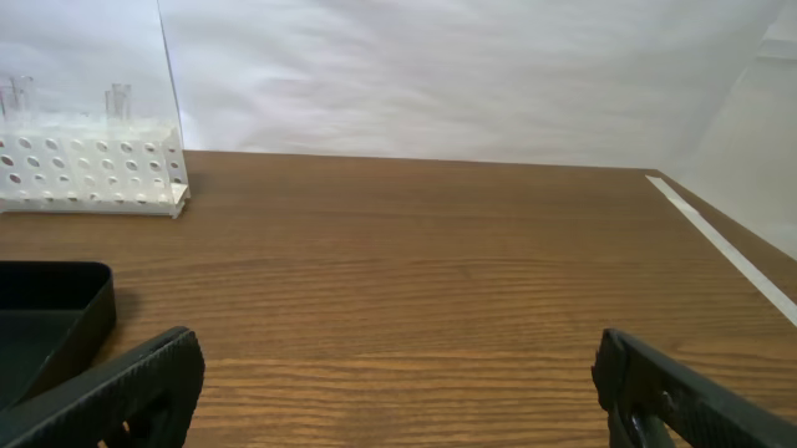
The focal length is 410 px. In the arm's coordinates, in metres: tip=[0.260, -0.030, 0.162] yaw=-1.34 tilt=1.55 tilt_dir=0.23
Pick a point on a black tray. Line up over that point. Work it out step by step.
Black tray: at (56, 294)
Where the gripper would land: below the image
Gap right in the image ≈ -0.254 m
Gap up in the image ≈ 0.171 m
Image right, in the arm's axes = (cos(yaw), sin(yaw)) = (cos(-1.34), sin(-1.34)) = (0.229, -0.973)
Image up, in the arm's axes = (-sin(yaw), cos(yaw)) = (0.973, 0.229)
Move = gap right × image right + gap up × image up = -0.254 × (0.229, -0.973) + 0.171 × (0.973, 0.229) = (0.108, 0.286) m
New position = tip + move = (0.260, -0.030) + (0.108, 0.286) = (0.368, 0.256) m
Length of the move = √(0.108² + 0.286²) = 0.306 m
Lined up already (within 0.02 m)? 0.306 ≥ 0.02, so no
